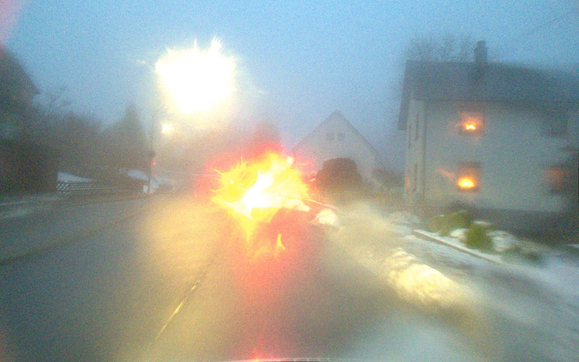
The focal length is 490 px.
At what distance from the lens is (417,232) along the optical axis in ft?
44.2

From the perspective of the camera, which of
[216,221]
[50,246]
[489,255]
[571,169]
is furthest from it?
[571,169]

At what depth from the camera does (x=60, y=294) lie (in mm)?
6438

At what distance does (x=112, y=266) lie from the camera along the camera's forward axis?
8346 millimetres

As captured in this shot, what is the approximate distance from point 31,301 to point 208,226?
29.3ft

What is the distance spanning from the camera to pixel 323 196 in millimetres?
28580

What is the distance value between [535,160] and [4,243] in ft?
74.5

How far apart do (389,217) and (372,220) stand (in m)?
0.81

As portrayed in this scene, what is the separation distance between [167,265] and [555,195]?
69.9 feet

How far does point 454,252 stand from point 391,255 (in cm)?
276

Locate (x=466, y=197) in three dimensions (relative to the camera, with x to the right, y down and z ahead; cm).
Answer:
(858, 92, 2424)

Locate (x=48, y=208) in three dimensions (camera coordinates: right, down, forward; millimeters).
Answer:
(-9160, 1081, 18111)

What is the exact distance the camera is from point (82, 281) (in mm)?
7048

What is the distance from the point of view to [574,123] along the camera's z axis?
23.8 meters

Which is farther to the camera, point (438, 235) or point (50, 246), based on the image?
point (438, 235)

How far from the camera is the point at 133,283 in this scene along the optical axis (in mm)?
7050

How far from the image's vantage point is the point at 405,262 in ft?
25.1

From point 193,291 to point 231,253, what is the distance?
10.5ft

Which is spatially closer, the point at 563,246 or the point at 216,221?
the point at 563,246

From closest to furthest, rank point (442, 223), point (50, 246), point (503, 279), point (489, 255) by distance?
1. point (503, 279)
2. point (489, 255)
3. point (50, 246)
4. point (442, 223)

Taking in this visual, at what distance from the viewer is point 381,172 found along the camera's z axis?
4591 cm

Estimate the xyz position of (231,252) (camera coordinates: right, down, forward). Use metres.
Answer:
(-1.31, 1.47, 10.14)

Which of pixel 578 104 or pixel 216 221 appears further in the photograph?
pixel 578 104
